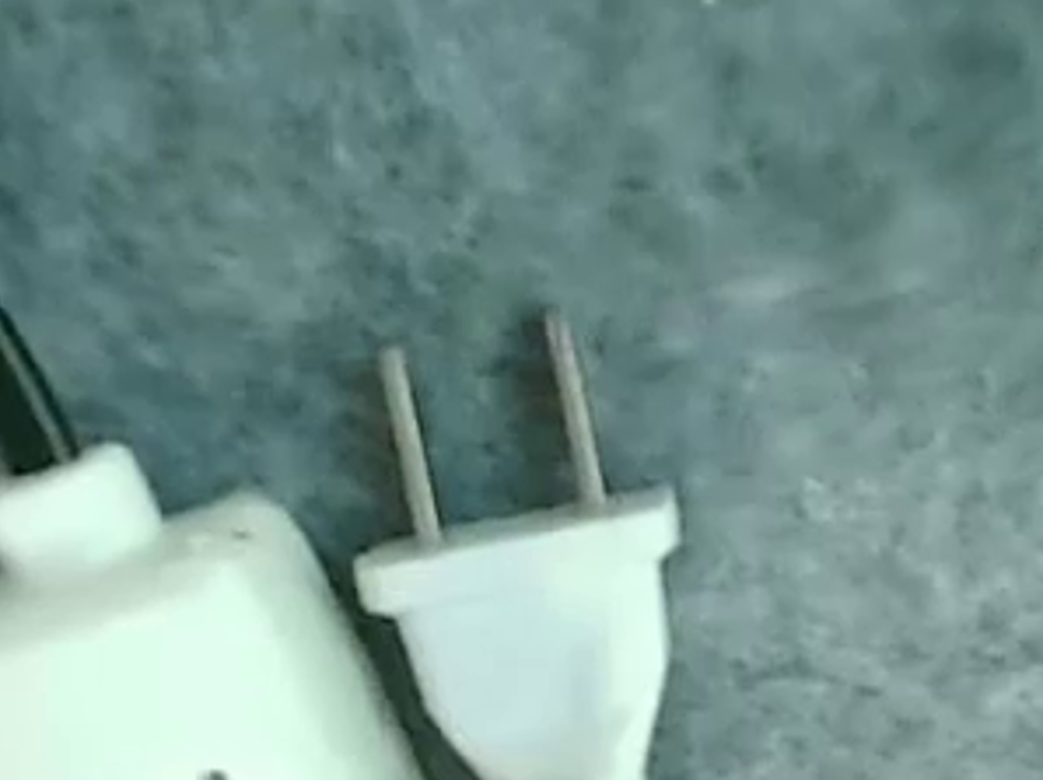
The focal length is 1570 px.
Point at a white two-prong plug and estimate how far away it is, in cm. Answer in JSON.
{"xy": [530, 617], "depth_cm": 11.5}
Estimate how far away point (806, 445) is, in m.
0.123
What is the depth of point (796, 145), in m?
0.114
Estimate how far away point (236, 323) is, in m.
0.117
